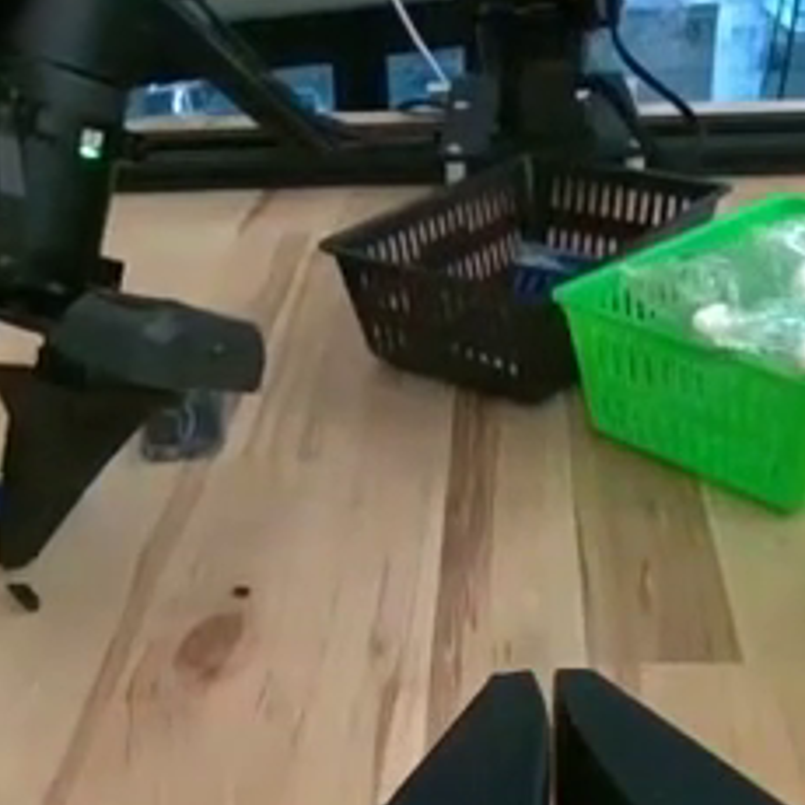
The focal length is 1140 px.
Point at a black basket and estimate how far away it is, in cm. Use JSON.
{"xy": [481, 344], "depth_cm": 44.5}
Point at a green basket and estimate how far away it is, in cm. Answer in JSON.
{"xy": [715, 411], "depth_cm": 37.0}
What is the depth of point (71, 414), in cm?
36.2
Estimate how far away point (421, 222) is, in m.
0.510
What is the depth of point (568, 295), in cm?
40.0
